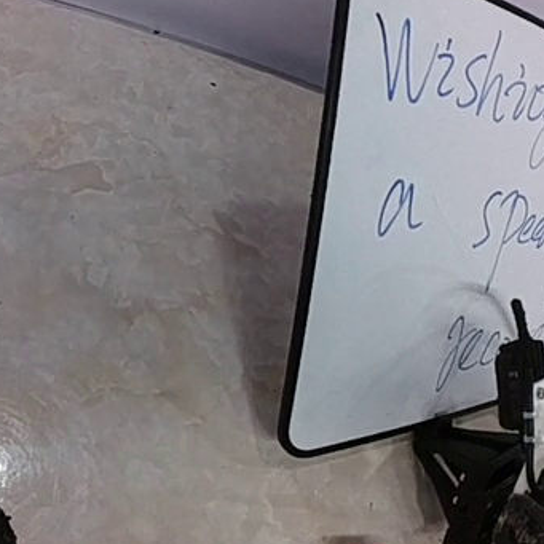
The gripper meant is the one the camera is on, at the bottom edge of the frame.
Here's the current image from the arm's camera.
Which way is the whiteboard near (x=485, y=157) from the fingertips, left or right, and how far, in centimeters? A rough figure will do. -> 15 right
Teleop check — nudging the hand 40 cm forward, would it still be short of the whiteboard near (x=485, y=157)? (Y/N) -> N
